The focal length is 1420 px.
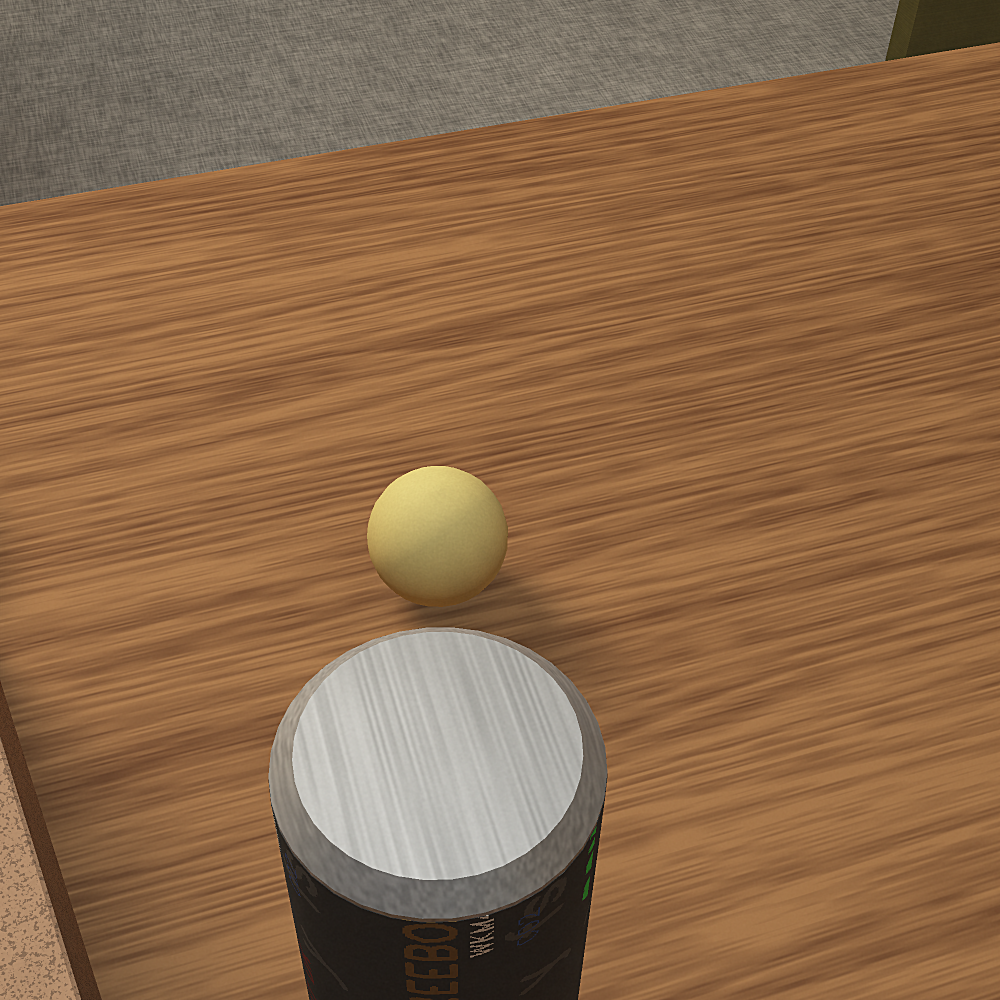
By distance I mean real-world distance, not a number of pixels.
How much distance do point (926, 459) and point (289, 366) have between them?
0.21 meters

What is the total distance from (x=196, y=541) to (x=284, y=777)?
0.713ft

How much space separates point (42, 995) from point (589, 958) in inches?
5.21

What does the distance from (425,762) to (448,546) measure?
0.545 ft

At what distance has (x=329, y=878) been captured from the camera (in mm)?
208

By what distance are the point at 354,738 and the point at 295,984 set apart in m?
0.14

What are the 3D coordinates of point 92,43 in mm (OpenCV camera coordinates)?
(-629, -705, 2188)

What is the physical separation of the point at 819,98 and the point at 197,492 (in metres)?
0.33

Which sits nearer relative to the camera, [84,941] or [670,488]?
[84,941]

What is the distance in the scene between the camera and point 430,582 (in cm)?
38.5

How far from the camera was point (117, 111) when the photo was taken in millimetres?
2060

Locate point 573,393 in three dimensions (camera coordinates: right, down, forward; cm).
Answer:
(2.4, -3.5, 47.1)

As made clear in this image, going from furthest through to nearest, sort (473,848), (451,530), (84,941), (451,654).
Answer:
(451,530) > (84,941) > (451,654) > (473,848)

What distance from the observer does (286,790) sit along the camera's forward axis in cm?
21.5

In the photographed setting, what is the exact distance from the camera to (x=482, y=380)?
47.5 cm

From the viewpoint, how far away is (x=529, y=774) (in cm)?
21.6

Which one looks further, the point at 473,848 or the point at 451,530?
the point at 451,530

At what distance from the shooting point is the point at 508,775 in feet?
0.71

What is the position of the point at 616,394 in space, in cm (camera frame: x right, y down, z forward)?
(3.9, -3.5, 47.1)

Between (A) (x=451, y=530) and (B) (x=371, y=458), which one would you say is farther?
(B) (x=371, y=458)

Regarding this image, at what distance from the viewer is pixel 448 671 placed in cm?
22.9

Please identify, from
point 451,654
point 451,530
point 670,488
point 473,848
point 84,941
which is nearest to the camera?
point 473,848

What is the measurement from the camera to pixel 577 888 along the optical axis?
0.22 metres
